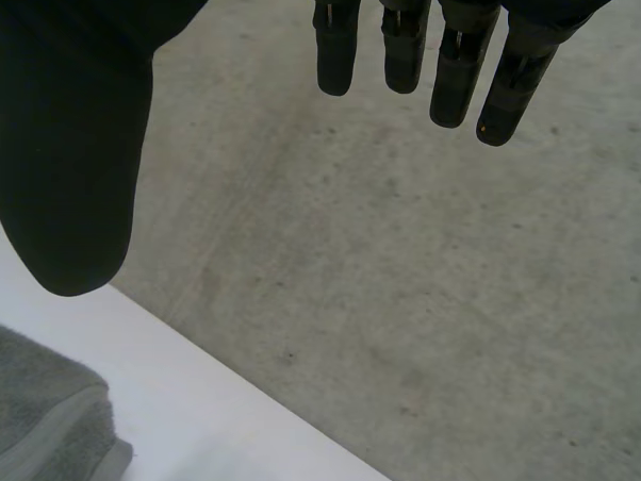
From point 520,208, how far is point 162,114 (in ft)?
1.993

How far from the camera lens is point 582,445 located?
0.626 metres

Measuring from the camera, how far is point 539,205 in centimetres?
63.1

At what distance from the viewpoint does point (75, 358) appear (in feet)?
1.746

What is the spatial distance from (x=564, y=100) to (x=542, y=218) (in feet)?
0.592

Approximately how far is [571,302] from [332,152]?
43.0 centimetres

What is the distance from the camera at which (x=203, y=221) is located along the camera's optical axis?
714 millimetres

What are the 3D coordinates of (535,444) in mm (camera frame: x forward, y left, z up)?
(637, -328, -312)

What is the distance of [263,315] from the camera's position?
2.298 feet

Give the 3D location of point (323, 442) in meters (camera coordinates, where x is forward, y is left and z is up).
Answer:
(0.662, -0.004, -0.319)

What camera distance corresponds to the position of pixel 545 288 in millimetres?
631

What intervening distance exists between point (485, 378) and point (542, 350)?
0.095 m

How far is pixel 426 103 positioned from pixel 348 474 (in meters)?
0.579

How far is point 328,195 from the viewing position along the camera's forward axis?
68.1 cm

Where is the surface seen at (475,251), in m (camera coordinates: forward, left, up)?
(0.646, -0.239, -0.017)

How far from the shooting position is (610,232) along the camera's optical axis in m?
0.617

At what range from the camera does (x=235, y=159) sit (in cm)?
70.3

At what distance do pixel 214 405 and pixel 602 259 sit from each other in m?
0.608
